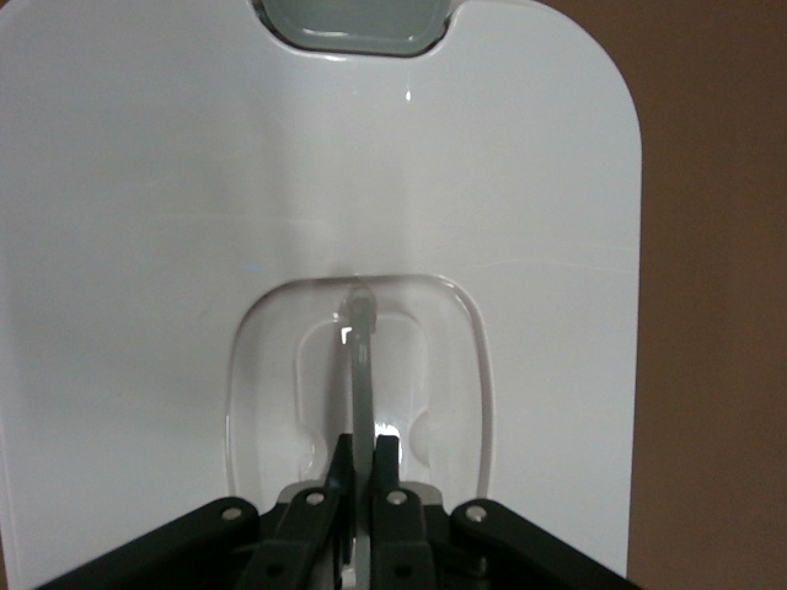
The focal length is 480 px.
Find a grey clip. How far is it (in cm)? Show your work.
Pixel: (358, 23)
Edge pixels: (269, 28), (445, 28)
Size in pixels = 445 - 269 = 176 px
True size ≈ 5.8 cm
Depth = focal length × true size / size in pixels = 480 × 5.8 / 176 = 15.8 cm
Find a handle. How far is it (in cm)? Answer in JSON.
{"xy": [360, 370], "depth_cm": 16.1}
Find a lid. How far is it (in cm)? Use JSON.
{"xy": [185, 184], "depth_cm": 15.0}
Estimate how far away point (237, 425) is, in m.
0.166
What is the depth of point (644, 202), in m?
0.360
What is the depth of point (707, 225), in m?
0.376
